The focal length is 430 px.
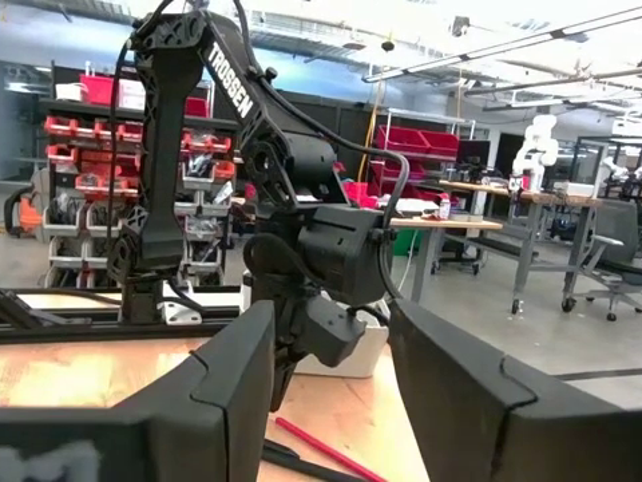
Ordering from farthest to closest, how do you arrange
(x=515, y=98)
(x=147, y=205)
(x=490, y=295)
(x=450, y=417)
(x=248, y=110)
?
1. (x=515, y=98)
2. (x=490, y=295)
3. (x=147, y=205)
4. (x=248, y=110)
5. (x=450, y=417)

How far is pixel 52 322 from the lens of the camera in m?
0.543

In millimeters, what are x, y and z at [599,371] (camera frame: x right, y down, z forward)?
(1701, 800, 2754)

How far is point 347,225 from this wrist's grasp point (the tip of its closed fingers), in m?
0.246

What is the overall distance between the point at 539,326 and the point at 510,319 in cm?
20.6

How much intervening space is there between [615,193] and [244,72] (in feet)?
17.935

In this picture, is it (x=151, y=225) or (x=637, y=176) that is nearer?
(x=151, y=225)

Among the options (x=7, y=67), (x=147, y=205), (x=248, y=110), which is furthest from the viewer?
(x=7, y=67)

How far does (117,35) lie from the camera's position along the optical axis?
504.1 cm

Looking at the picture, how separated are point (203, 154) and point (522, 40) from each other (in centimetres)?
425.6

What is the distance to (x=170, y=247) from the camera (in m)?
0.565

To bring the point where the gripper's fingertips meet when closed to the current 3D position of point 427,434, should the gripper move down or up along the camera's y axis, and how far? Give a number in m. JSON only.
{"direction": "down", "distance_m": 0.018}

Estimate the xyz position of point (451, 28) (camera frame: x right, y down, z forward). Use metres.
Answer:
(1.448, -2.377, 4.946)

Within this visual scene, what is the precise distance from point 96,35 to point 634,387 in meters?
6.068

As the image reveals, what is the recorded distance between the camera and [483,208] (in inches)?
171.41

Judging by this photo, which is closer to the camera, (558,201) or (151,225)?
(151,225)

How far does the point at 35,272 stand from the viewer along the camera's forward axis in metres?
2.792

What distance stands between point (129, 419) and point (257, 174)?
34.5 centimetres

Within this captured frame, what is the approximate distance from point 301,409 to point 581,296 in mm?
4096

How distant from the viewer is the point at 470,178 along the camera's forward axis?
14.427ft

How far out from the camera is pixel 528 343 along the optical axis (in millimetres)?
3063

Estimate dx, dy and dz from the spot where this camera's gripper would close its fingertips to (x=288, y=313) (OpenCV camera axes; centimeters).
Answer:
(-3.3, 4.7, 28.0)

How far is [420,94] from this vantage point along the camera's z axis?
5.795m

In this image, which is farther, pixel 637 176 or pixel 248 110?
pixel 637 176

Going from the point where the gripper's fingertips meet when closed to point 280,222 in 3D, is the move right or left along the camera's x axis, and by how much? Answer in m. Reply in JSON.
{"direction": "left", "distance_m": 0.039}

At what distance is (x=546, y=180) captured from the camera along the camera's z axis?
373.0cm

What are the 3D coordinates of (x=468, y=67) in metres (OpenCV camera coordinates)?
(1.877, -2.220, 5.673)
